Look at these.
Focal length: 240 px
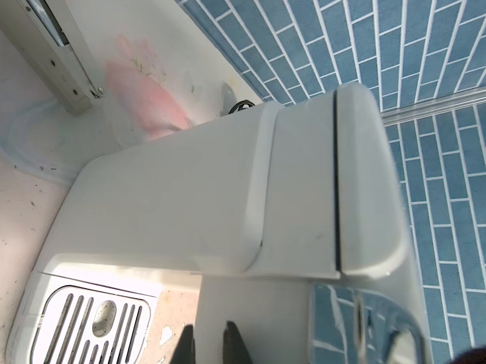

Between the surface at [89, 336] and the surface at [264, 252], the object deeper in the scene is the surface at [89, 336].
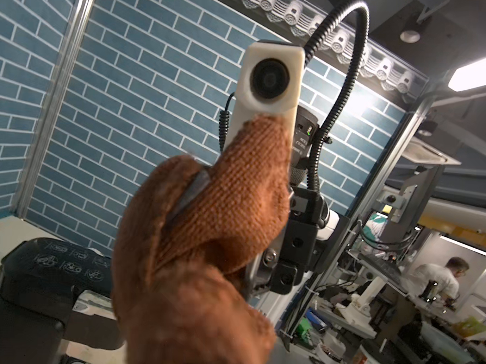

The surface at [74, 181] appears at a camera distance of 71.5 cm.
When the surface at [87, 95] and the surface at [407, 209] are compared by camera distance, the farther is the surface at [407, 209].
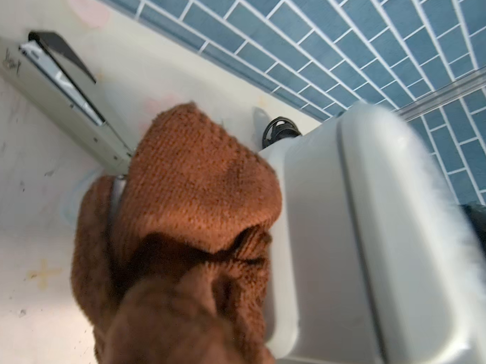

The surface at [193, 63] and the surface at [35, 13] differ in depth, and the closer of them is the surface at [35, 13].
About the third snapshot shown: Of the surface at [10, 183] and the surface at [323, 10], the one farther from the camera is the surface at [323, 10].
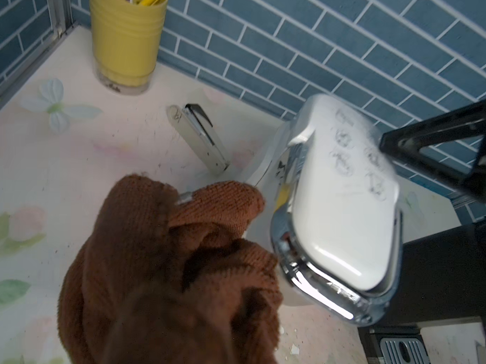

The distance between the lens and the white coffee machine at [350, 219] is 15.8 cm.
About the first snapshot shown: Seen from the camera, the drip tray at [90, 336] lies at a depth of 18.4 cm.
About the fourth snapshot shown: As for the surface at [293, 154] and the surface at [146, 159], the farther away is the surface at [146, 159].
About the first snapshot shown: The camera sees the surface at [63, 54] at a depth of 18.6 cm.
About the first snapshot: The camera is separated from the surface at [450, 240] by 71.7 cm.
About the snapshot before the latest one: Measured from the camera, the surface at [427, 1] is 46.8 cm away.
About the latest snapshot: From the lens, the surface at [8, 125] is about 30.2 cm away.
